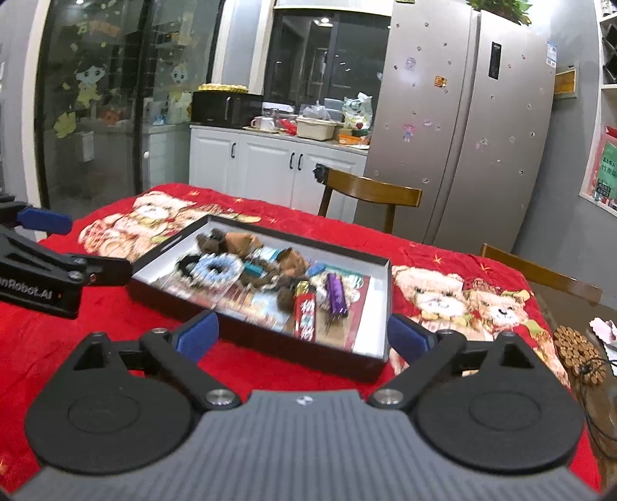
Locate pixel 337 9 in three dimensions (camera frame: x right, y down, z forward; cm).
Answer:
(25.1, -183.6, 167.4)

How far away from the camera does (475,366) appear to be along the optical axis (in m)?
0.076

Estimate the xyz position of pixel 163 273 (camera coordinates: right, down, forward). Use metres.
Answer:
(-0.200, 0.041, 0.368)

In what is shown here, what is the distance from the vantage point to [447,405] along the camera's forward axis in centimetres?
4.9

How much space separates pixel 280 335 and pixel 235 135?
6.232ft

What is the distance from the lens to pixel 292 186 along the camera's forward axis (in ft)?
6.305

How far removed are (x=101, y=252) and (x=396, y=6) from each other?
1542 millimetres

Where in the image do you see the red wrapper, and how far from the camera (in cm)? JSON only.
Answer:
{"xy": [305, 314], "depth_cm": 30.9}

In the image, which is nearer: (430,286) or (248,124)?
(430,286)

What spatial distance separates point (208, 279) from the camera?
0.340 m

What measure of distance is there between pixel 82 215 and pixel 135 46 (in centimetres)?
115.3

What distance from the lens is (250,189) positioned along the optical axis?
2026 mm

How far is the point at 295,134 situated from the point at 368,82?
72.1 cm

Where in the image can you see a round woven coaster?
[578, 355]

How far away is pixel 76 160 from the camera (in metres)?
1.242

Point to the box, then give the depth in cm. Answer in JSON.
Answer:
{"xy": [251, 335], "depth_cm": 27.8}

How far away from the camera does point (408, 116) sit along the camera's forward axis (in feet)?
4.003

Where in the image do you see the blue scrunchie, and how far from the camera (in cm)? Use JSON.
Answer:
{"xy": [216, 270], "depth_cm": 37.1}

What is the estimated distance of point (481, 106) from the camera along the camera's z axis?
3.540ft

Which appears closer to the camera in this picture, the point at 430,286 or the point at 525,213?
the point at 430,286
